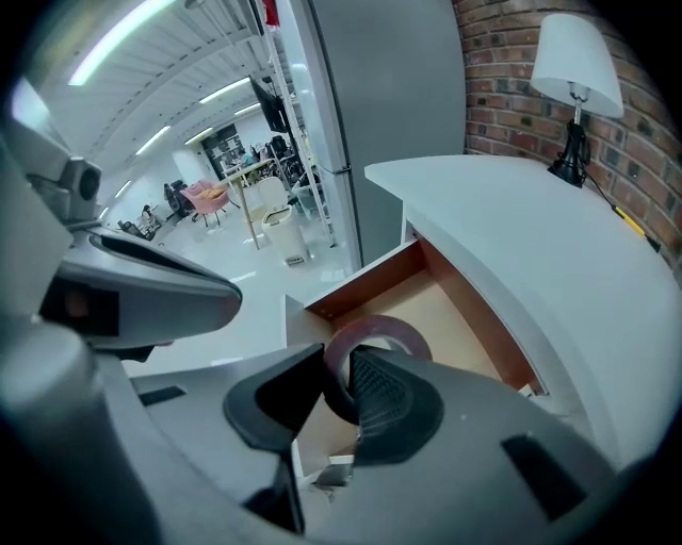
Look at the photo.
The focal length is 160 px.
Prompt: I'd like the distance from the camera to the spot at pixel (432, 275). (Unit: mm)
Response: Looks like 313 millimeters.

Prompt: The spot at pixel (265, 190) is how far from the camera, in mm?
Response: Maybe 982 millimeters.

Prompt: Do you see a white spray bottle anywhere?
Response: no

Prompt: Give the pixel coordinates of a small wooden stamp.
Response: I can't spot any small wooden stamp.

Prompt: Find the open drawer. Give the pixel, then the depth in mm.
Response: (449, 310), 267 millimeters

